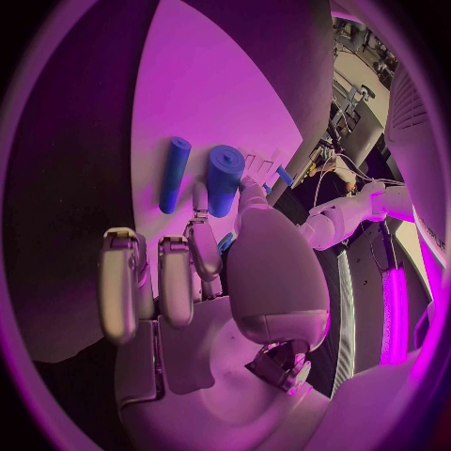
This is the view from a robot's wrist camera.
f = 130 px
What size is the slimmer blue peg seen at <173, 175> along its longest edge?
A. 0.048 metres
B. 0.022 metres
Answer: A
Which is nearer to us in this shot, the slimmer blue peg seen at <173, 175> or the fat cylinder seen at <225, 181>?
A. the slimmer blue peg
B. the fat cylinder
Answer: A
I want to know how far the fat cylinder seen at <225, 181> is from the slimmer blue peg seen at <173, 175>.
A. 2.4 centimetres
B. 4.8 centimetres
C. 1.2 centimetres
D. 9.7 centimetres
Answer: B
